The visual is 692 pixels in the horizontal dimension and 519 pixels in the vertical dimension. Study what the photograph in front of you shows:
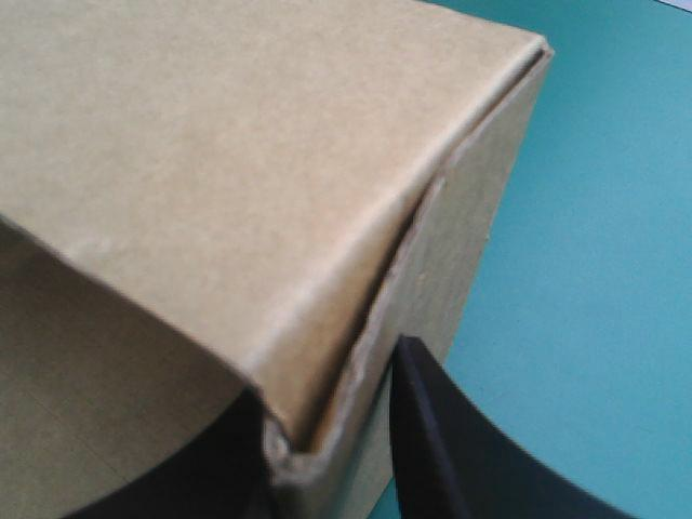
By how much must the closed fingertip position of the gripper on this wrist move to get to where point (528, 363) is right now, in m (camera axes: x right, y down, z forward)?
(0.083, 0.028, 0.126)

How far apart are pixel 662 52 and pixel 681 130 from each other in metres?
0.063

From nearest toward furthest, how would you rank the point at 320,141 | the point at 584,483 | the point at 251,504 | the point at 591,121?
1. the point at 251,504
2. the point at 320,141
3. the point at 584,483
4. the point at 591,121

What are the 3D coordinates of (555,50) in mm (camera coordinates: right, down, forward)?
(135, -118, 346)

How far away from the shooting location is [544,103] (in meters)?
0.325

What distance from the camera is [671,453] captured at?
0.735ft

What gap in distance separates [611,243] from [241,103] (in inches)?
9.30

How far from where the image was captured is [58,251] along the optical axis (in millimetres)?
78

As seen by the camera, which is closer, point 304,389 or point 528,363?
point 304,389

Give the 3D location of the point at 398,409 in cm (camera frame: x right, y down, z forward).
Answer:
(1.1, 3.5, 10.6)

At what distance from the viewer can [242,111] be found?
96 mm

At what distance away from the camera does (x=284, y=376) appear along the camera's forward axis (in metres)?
0.068

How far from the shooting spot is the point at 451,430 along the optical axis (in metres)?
0.081

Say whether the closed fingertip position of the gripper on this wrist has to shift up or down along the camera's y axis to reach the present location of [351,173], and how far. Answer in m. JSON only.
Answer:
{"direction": "up", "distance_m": 0.042}

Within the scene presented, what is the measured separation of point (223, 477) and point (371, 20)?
98mm

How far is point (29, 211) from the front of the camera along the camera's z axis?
0.272 feet

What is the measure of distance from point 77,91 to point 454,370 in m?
0.201

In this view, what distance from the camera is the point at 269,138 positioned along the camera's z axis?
91 millimetres

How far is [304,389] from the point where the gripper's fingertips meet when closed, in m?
0.051

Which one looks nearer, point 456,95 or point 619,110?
point 456,95

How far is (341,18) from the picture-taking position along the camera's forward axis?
121 mm

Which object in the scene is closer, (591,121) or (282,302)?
(282,302)

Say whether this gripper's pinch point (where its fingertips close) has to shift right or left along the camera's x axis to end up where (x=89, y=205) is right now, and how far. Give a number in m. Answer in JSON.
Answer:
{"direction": "left", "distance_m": 0.041}

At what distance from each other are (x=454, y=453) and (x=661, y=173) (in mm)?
274

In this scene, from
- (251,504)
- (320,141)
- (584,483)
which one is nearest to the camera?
(251,504)

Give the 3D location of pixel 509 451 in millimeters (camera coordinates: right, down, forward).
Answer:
(23, 31, 76)

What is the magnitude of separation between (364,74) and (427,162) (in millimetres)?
27
